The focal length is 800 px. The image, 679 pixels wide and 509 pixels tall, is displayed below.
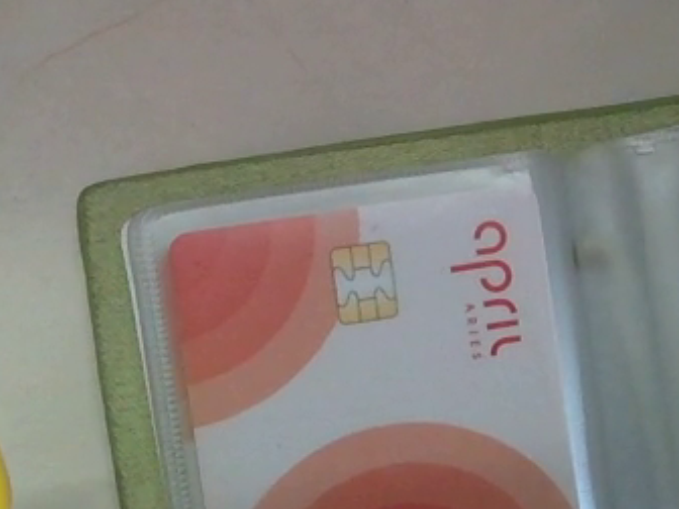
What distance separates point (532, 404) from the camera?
0.396 ft

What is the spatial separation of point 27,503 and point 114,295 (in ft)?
0.12

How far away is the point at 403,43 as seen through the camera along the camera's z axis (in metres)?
0.13

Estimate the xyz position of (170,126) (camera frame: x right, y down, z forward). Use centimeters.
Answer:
(-2.6, -2.0, 12.6)

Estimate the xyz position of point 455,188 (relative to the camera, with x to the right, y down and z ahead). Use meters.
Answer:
(0.017, -0.010, 0.118)

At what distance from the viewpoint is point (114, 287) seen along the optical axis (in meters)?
0.12

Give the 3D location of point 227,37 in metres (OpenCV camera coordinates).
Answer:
(-0.018, -0.035, 0.125)

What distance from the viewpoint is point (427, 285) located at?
0.387ft

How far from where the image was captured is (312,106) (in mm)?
126

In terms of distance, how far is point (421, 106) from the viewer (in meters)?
0.13

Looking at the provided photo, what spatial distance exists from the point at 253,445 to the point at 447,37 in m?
0.07

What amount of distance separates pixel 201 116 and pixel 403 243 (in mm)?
38

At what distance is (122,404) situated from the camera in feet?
0.42

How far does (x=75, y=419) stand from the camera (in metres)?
0.13

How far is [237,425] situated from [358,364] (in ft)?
0.06

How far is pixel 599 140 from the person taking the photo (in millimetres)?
124

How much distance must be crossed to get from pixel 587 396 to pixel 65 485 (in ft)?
0.27
